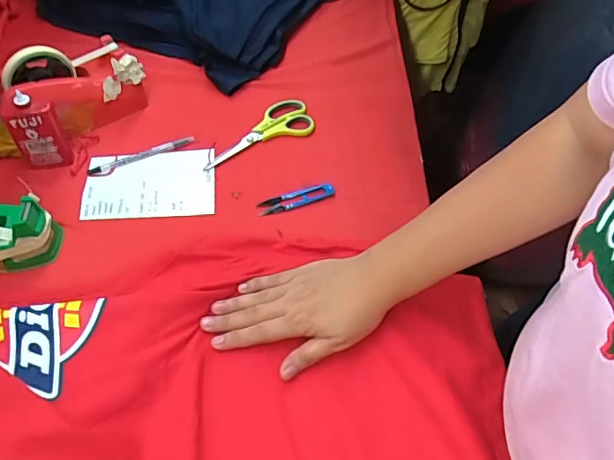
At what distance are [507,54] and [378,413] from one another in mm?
1309

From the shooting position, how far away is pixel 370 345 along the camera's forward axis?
506 mm

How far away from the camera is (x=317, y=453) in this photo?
0.463 meters

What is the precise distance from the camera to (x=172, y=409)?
46.8cm

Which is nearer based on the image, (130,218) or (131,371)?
(131,371)

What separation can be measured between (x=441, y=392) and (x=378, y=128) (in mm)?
399

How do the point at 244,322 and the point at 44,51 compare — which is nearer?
the point at 244,322

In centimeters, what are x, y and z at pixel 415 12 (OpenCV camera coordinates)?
(23.7, -48.0, 106.3)

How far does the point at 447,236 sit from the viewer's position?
0.463m

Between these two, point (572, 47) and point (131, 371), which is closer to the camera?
point (131, 371)

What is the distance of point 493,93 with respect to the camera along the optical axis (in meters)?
1.519

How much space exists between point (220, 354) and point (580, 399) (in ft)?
1.070

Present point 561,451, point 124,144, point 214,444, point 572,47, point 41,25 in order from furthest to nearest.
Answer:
1. point 572,47
2. point 41,25
3. point 124,144
4. point 214,444
5. point 561,451

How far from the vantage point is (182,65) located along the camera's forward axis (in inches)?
30.49

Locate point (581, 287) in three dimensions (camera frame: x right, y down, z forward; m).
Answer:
(0.153, 0.031, 0.283)

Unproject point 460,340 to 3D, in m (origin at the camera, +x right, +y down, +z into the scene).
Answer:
(0.158, 0.113, 0.523)

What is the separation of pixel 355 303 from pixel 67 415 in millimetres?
274

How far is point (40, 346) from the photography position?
46.9 centimetres

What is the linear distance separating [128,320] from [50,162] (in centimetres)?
28.1

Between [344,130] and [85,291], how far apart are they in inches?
16.42

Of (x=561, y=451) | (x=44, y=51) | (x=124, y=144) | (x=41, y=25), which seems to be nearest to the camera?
(x=561, y=451)

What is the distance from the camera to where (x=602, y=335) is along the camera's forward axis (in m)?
0.268

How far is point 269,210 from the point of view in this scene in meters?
0.634
